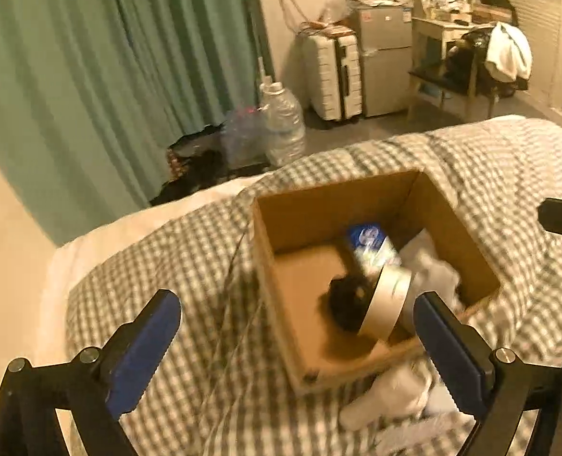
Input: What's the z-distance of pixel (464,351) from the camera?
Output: 0.073m
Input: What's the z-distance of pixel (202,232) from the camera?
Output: 0.497m
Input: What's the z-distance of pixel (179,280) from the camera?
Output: 0.430m
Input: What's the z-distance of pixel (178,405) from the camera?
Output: 0.309m
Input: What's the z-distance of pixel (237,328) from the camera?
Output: 0.372m
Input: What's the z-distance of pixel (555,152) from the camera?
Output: 0.467m
